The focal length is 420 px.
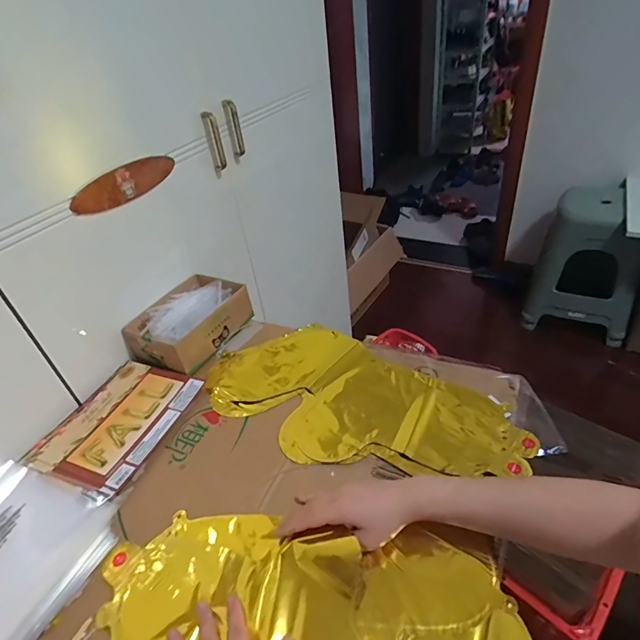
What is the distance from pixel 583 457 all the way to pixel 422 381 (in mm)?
378

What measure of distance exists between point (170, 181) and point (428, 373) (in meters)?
0.655

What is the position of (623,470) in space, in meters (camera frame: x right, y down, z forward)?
(0.541, 0.269, 0.751)

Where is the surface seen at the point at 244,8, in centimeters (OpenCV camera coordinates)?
(-18.3, -74.9, 100.5)

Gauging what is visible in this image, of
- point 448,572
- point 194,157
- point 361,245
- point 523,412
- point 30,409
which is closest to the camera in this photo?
point 448,572

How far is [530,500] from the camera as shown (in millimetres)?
400

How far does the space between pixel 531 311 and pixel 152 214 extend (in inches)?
71.32

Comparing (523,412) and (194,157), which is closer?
(523,412)

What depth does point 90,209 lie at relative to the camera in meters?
0.597

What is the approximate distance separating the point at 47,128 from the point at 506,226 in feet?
8.646

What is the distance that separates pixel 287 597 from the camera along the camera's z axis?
1.336ft

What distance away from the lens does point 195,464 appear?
1.789 ft

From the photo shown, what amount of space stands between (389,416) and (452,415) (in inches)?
3.31

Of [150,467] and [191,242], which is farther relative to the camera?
[191,242]

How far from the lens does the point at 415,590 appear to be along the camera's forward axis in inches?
16.25

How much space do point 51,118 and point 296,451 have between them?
0.577 m

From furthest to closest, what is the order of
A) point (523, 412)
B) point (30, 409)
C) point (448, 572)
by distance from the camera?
point (30, 409) > point (523, 412) > point (448, 572)

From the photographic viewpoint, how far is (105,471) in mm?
539

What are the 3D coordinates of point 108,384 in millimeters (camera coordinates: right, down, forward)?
(-345, 106, 676)

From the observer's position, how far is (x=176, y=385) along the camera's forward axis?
0.652 m

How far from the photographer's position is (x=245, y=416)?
1.985ft

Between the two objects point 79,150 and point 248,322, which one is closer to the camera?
point 79,150

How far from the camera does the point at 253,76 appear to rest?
1106mm
